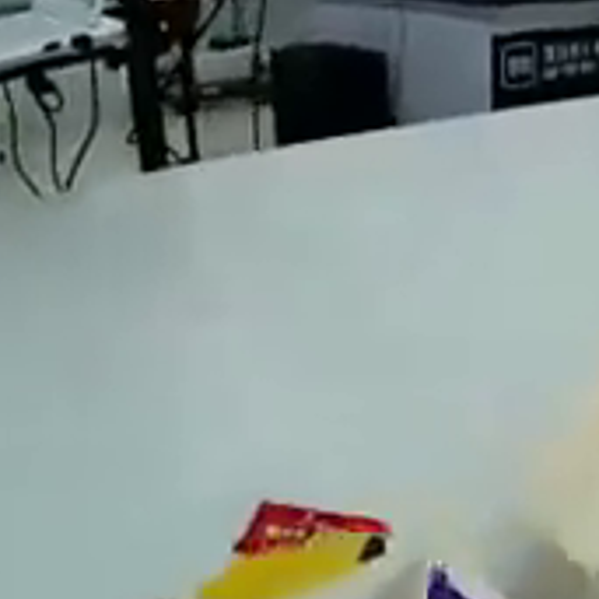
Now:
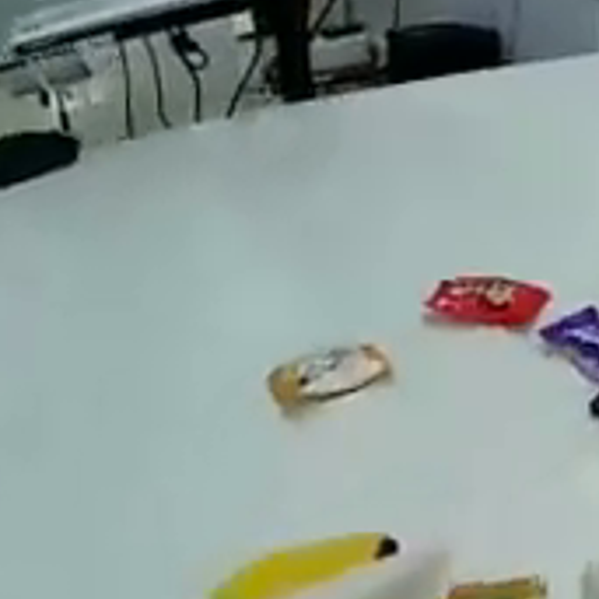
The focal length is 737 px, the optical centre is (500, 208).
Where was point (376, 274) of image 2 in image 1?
[190, 473]
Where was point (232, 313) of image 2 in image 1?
[28, 522]
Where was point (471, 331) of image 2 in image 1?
hidden
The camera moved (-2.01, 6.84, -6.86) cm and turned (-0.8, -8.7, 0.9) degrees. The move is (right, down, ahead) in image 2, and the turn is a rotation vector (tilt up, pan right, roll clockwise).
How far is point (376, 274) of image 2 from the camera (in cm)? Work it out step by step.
Same point in image 1: (190, 473)
Lens distortion: too large to triangulate
Depth by eye ≈ 33.5 cm
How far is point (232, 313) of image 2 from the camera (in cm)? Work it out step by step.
Same point in image 1: (28, 522)
Lens distortion: too large to triangulate
Depth by eye ≈ 30.5 cm
